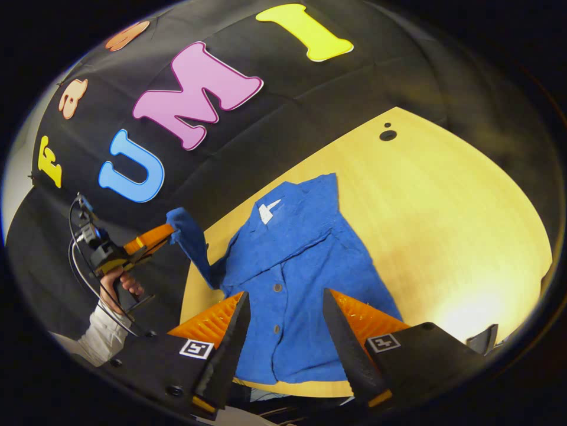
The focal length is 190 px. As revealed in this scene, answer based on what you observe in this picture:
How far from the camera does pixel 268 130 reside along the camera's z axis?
563 mm

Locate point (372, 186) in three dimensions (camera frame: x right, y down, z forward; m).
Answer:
(0.204, -0.069, 0.399)

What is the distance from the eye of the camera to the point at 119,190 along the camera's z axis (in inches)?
24.50

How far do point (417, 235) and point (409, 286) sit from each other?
9.9cm

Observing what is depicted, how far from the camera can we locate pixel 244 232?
66.0cm

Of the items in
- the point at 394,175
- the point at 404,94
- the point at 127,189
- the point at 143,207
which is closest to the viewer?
the point at 394,175

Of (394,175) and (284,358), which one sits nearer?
(284,358)

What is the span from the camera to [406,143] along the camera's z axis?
0.393 metres

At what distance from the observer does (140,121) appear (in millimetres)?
429

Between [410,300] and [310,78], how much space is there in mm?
642

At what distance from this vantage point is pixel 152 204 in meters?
0.739

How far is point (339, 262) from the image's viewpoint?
0.328 metres

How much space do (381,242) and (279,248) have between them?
0.833 ft

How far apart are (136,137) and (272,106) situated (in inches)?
19.25

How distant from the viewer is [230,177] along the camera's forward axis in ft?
2.311

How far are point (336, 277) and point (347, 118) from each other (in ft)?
1.836

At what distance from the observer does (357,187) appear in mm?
428

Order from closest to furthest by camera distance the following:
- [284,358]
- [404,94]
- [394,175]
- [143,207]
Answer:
[284,358] < [394,175] < [404,94] < [143,207]

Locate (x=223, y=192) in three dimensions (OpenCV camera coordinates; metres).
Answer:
(-0.251, -0.098, 0.763)

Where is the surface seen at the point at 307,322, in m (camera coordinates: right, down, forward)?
(0.045, 0.228, 0.293)

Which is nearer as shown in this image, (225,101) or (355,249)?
(355,249)

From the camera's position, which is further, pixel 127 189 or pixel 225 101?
pixel 127 189

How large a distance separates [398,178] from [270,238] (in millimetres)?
376
